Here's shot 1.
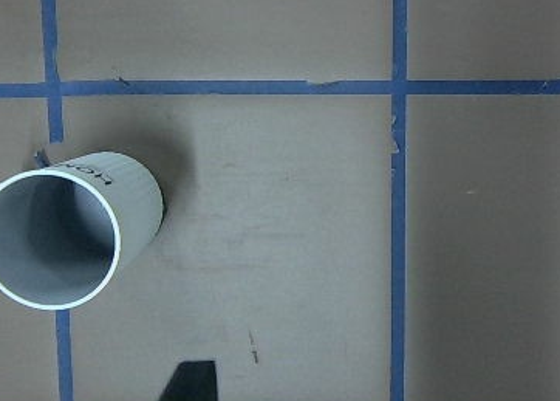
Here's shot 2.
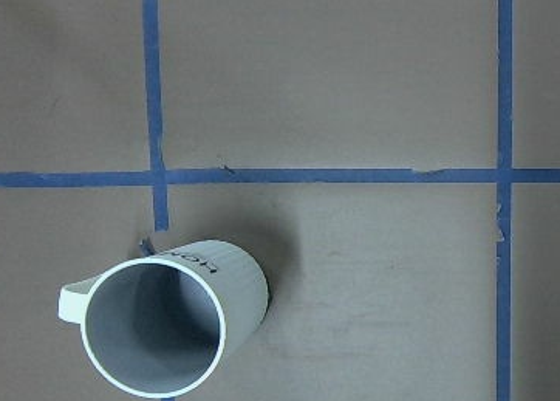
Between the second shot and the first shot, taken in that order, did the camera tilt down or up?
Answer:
Down.
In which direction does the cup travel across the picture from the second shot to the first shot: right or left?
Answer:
Left.
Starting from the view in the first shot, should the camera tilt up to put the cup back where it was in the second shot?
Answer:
Yes.
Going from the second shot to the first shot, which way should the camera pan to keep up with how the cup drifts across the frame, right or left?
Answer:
Left.
